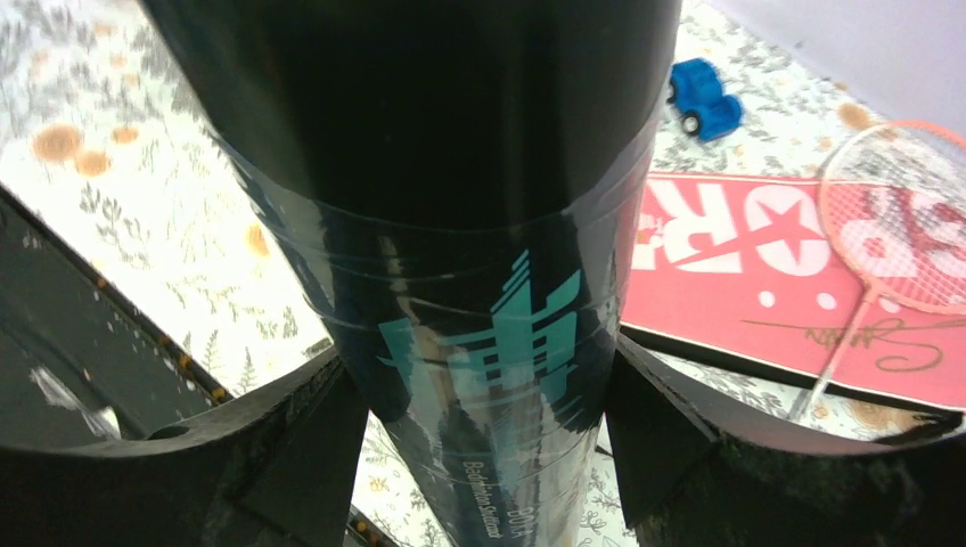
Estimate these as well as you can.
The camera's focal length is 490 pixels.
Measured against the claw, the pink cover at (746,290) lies right.
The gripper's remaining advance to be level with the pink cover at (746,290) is 21.0 cm.
